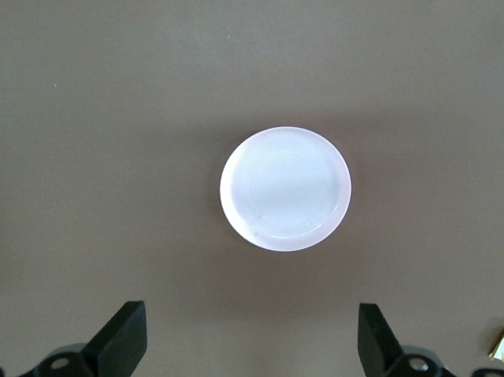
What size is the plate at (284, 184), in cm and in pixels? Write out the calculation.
Real size: about 18.6 cm
Opposite edges: (220, 189), (351, 189)
Size in the image = 351 - 220 = 131 px
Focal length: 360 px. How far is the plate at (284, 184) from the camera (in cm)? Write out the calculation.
Distance = focal length * real size / size in the image = 360 * 18.6 / 131 = 51.1 cm
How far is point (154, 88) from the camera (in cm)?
48.6
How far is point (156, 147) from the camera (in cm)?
50.8
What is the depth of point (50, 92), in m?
0.483
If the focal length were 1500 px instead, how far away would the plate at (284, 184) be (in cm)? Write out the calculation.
Distance = focal length * real size / size in the image = 1500 * 18.6 / 131 = 213.0 cm
